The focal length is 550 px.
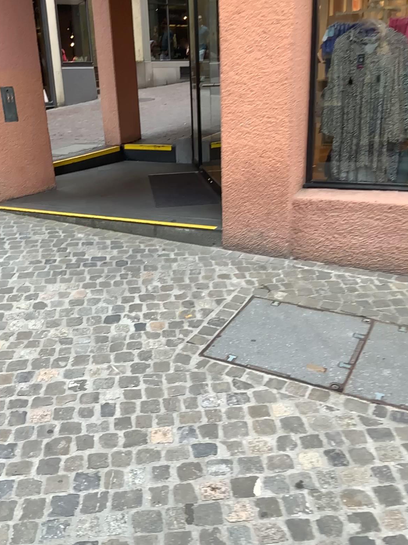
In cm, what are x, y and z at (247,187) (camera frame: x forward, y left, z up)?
(379, -29, 58)

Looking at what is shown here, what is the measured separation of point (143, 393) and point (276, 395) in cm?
59

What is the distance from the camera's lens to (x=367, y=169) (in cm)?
395

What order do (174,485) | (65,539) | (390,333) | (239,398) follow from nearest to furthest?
(65,539) → (174,485) → (239,398) → (390,333)

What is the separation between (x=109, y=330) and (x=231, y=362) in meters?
0.73

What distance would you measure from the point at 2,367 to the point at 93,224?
206 cm

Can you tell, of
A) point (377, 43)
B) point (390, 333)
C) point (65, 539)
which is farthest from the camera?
point (377, 43)

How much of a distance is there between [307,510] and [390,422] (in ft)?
2.01

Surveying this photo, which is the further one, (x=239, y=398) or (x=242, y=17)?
(x=242, y=17)

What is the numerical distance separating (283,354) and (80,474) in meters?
1.16

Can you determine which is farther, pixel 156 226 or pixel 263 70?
pixel 156 226

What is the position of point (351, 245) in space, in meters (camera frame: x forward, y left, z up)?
(3.65, -0.96, 0.18)

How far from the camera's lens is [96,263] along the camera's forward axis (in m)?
3.87

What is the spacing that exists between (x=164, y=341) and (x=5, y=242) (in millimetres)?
1980

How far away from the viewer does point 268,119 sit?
366 cm

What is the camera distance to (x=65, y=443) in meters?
2.19

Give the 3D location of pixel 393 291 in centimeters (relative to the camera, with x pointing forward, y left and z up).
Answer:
(335, -113, -12)

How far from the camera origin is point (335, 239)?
3.68 metres

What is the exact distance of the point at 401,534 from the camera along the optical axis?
1759mm

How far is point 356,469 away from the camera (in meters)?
2.03

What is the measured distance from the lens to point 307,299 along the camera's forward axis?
3290 millimetres

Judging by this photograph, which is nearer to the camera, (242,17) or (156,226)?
(242,17)

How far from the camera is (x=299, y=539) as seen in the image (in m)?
1.75
